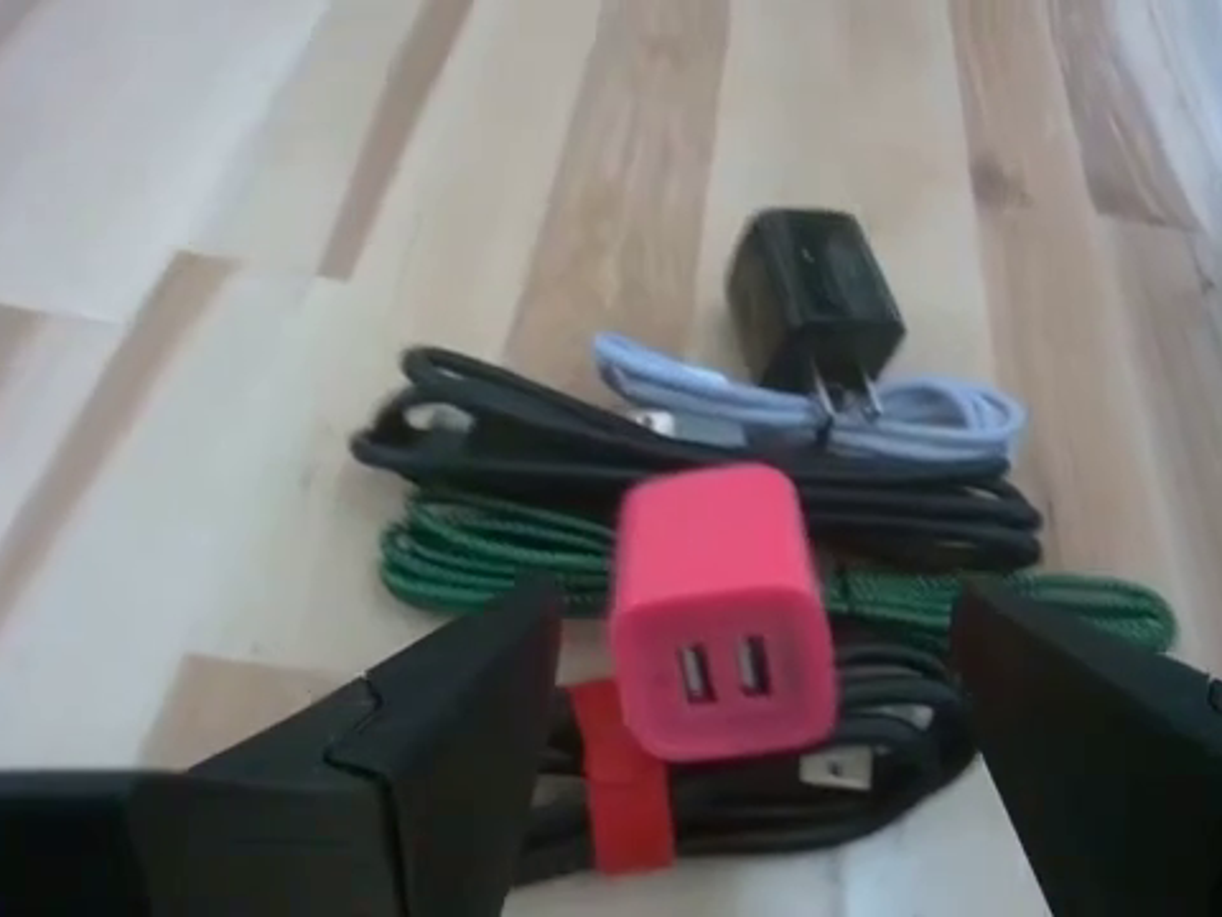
Operator: How much length does the red charger have?
Robot: 1.9 inches
Operator: For a two-finger grasp, how wide is the red charger?
Robot: 1.3 inches
Operator: how far between the tabletop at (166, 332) and the black plug at (813, 301)
Robot: 6.1 inches
Operator: Camera-to-black plug range?
Robot: 7.6 inches
